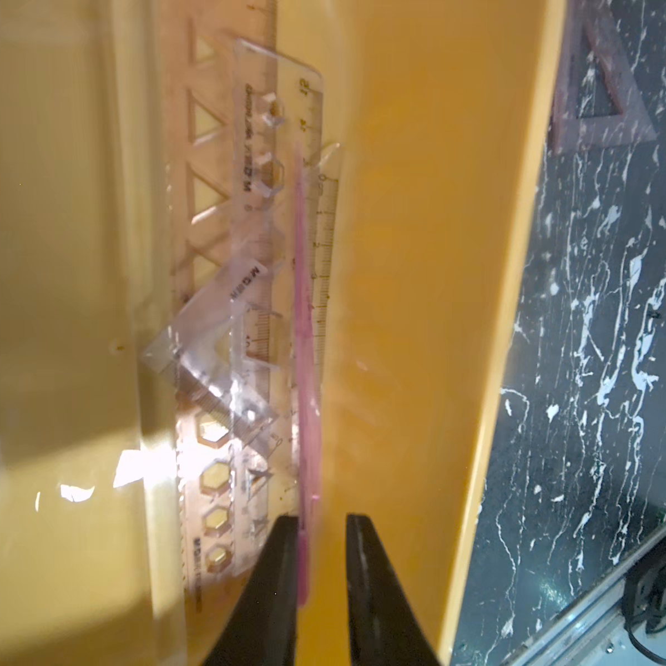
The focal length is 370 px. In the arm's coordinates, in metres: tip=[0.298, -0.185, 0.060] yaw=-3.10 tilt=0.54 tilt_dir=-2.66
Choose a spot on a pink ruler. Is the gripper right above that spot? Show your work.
Pink ruler: at (305, 345)
Spot straight below the gripper: (268, 449)
Offset right in the image ≈ 0.015 m
Offset up in the image ≈ 0.034 m
Image right, in the arm's axes = (cos(yaw), sin(yaw)) = (cos(-3.10), sin(-3.10)) = (-0.999, -0.042)
Image up, in the arm's axes = (-sin(yaw), cos(yaw)) = (0.042, -0.999)
Move = offset right × image right + offset up × image up = 0.015 × (-0.999, -0.042) + 0.034 × (0.042, -0.999) = (-0.014, -0.035) m
Goal = tip + move = (0.298, -0.185) + (-0.014, -0.035) = (0.284, -0.220) m
Length of the move = √((-0.014)² + (-0.035)²) = 0.038 m
Lined up (within 0.02 m)? 0.038 ≥ 0.02, so no
